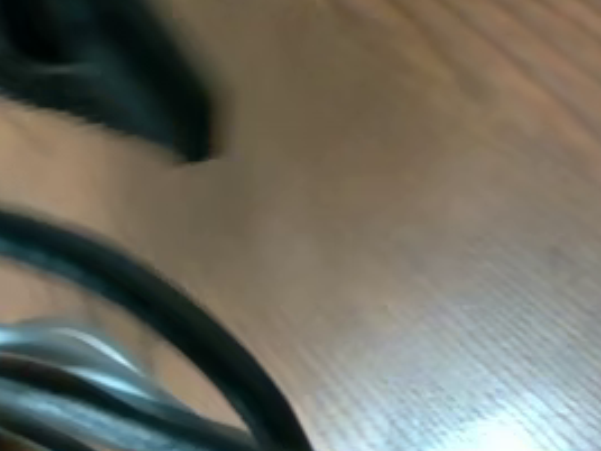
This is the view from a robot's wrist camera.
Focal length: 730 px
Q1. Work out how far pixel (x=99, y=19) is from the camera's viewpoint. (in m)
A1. About 0.116 m.

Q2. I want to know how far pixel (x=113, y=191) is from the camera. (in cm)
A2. About 46.7 cm.

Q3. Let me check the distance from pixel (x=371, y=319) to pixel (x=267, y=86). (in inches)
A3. About 5.5 in.

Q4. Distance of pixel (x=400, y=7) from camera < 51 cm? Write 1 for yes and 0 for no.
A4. 1

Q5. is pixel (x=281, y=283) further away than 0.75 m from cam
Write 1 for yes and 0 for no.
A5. 0

